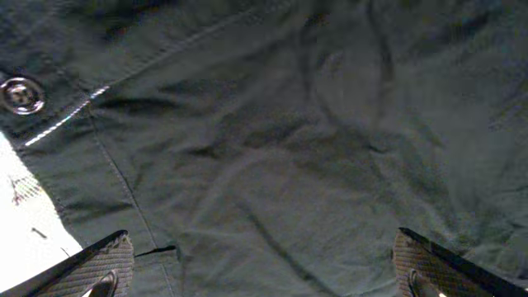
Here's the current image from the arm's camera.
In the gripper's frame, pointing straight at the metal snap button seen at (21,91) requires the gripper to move up.
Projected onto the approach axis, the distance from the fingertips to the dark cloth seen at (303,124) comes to 0.079 metres.
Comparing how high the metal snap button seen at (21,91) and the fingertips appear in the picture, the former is higher.
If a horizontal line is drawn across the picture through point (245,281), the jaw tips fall above it.
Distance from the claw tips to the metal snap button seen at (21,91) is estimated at 0.134 metres.
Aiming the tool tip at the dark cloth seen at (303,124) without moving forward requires 0.023 metres right and 0.015 metres up.
